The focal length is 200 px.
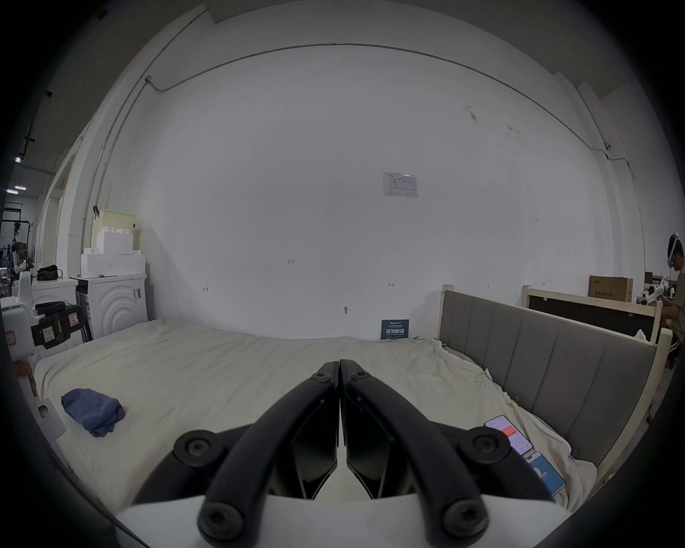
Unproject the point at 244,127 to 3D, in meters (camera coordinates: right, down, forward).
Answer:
(-0.739, -1.100, 1.140)

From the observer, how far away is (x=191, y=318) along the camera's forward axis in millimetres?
1191

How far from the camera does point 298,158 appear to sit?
3.708ft

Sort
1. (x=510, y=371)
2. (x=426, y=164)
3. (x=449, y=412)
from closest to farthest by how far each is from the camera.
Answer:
(x=449, y=412), (x=510, y=371), (x=426, y=164)

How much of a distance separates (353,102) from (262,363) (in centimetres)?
167.7

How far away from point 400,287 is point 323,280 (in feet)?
1.441

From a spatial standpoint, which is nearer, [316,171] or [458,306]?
[458,306]

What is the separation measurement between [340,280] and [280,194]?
0.635 m

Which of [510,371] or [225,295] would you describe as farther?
[225,295]

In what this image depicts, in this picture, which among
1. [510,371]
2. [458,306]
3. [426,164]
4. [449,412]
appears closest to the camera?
[449,412]

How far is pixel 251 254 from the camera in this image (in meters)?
1.155

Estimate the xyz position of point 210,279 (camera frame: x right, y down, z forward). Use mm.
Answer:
(-885, 31, 1174)

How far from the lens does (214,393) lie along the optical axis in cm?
47.5

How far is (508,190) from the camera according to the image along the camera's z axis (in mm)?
1072

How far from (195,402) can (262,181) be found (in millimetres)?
1216

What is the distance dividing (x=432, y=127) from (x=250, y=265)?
60.76 inches

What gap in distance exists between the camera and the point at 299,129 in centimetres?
112.4

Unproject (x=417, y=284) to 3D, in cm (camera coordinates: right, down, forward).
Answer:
(42.8, 5.7, 111.9)

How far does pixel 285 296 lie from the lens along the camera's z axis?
115.0 centimetres

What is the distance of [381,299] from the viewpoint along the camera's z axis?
1.129 m

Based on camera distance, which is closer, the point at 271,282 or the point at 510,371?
the point at 510,371

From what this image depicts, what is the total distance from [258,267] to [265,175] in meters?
0.592

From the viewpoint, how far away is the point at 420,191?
3.632ft
